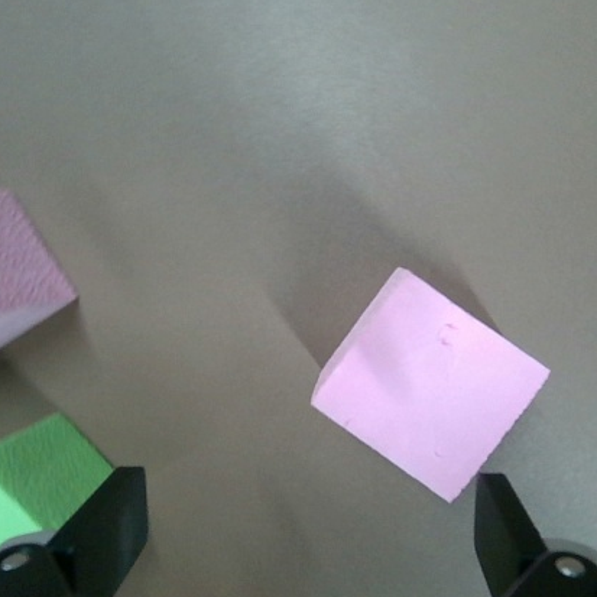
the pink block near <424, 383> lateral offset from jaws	right by 3.8 cm
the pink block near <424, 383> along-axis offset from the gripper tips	3.9 cm
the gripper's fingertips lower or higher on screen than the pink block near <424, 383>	lower
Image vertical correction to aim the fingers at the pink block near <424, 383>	up
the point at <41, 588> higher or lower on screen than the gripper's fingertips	lower
